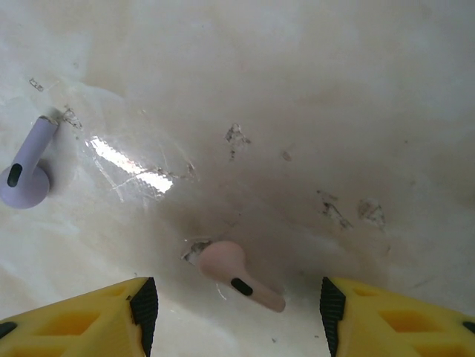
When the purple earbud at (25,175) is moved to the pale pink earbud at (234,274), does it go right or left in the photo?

right

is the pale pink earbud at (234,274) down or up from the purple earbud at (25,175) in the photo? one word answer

down

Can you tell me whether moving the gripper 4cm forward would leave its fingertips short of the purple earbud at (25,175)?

nope

